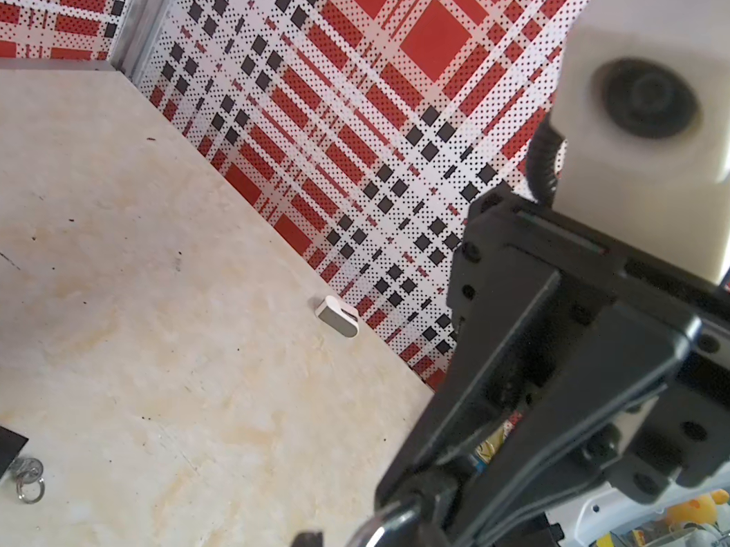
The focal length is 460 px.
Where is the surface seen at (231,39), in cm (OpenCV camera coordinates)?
(-20.1, -32.9, 71.5)

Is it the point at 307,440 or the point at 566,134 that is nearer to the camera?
the point at 566,134

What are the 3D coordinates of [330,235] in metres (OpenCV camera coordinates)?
(-0.055, -0.058, 0.769)

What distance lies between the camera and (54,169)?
515mm

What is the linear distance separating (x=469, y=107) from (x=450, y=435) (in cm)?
58.9

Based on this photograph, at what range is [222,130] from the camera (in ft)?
2.520

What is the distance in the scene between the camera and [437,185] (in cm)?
68.7

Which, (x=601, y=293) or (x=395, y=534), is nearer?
(x=395, y=534)

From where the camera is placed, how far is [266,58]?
0.707 m

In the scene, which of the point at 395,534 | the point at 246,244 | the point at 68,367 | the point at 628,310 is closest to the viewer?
the point at 395,534

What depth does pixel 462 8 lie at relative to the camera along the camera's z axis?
0.606 metres

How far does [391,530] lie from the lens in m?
0.093

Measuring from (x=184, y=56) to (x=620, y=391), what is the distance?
2.635ft

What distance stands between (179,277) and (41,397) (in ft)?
0.638

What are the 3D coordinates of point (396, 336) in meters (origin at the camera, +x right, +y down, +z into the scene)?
(0.054, 0.101, 0.791)

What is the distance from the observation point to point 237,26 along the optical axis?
0.706 m

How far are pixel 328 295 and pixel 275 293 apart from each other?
10.0 cm

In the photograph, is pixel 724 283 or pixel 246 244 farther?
pixel 246 244

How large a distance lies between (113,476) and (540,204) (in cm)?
36.5

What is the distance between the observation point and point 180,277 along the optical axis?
53.5 centimetres

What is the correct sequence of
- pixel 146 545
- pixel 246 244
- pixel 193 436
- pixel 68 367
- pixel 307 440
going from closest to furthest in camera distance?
pixel 146 545
pixel 68 367
pixel 193 436
pixel 307 440
pixel 246 244

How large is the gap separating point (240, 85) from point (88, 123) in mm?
229

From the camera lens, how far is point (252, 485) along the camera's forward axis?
1.401 ft
